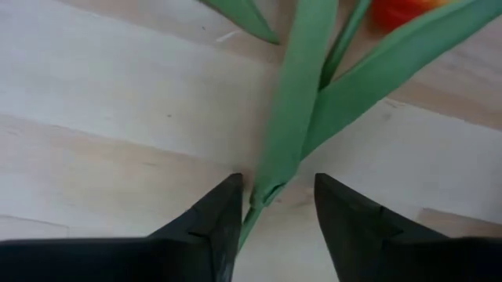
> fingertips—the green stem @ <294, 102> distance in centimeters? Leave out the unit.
3.8
